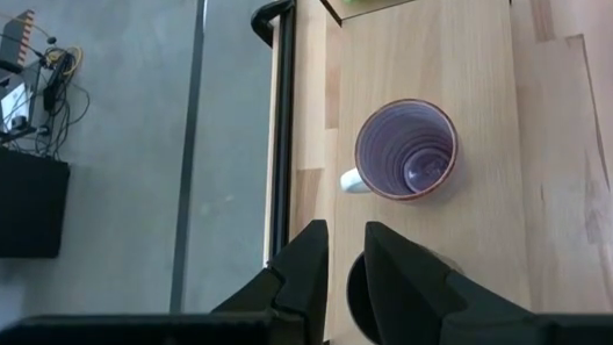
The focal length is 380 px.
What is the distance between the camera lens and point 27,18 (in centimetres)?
315.6

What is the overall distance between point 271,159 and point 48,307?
2.360 m

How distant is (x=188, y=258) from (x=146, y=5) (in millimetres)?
1722

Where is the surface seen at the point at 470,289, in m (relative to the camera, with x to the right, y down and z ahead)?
(0.029, 0.021, 0.066)

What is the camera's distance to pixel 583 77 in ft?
1.262

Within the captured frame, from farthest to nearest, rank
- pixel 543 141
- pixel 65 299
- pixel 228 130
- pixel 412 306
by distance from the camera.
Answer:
pixel 65 299
pixel 228 130
pixel 543 141
pixel 412 306

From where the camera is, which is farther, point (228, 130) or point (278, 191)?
point (228, 130)

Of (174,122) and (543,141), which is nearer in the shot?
(543,141)

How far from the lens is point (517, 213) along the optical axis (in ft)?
1.157

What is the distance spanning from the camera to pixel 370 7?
0.537 m

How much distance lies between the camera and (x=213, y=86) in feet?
6.395

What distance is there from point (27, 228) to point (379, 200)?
2365 millimetres

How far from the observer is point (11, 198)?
206.7 cm

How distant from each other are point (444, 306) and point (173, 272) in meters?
1.880

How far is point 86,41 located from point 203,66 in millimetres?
1320

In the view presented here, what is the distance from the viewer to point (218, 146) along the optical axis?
1.818 metres

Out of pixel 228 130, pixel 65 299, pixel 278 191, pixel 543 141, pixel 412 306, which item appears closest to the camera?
pixel 412 306

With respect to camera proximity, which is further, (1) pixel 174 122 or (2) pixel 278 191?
(1) pixel 174 122

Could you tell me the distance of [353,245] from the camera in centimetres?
43.7

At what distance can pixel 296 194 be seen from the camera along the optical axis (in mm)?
534

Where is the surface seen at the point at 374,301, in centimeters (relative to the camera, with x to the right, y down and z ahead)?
(1.7, 3.2, 9.4)

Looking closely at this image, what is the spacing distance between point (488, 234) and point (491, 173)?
2.38 inches

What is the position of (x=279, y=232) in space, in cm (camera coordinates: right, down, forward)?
(-3.7, 8.3, 52.0)
